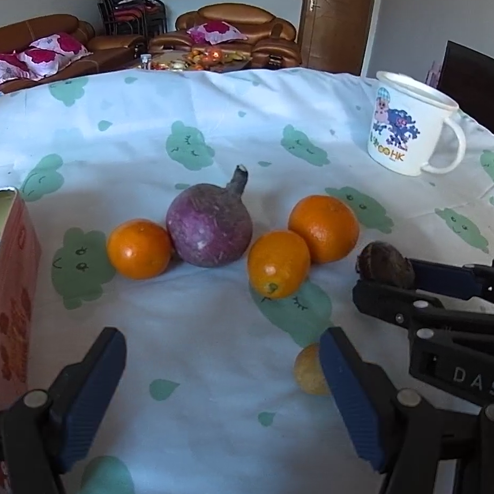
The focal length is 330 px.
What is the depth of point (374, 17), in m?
2.99
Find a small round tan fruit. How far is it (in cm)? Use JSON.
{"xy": [309, 375], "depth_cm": 13.4}
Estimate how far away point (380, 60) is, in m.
3.07
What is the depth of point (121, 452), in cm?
11.7
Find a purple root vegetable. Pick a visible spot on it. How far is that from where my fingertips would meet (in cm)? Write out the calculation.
Where the fingertips would meet: pixel (220, 333), depth ~ 13.1 cm
Purple root vegetable: pixel (208, 221), depth ~ 17.4 cm
Ahead = object depth - fingertip depth = 17.4 - 13.1 = 4.3 cm
Right of the fingertips ~ -0.7 cm
Down from the fingertips ~ -4.9 cm
Distance = sqrt(ahead**2 + right**2 + down**2) = sqrt(4.3**2 + (-0.7)**2 + (-4.9)**2) = 6.6 cm
